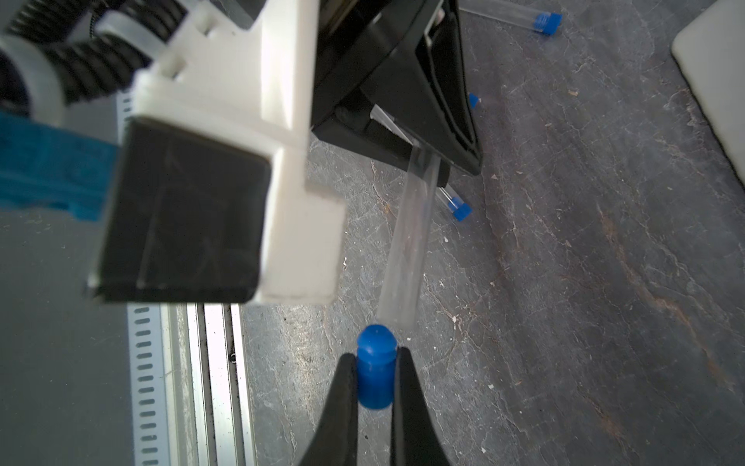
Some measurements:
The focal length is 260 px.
The test tube at column 526, row 16 is how far from the camera (millimeters)? No need to be exact. Spell it out. -> Two hundred seventy-three millimetres.
Quick check: width of the blue stopper at column 376, row 343 (millimeters)? No need to be exact. Spell it out. -> Twelve millimetres.
Give me the direct distance from the blue stopper at column 376, row 343 to the test tube at column 526, row 16. Measure in millimeters. No need to be exact. Spell it out. -> Three hundred forty-seven millimetres.
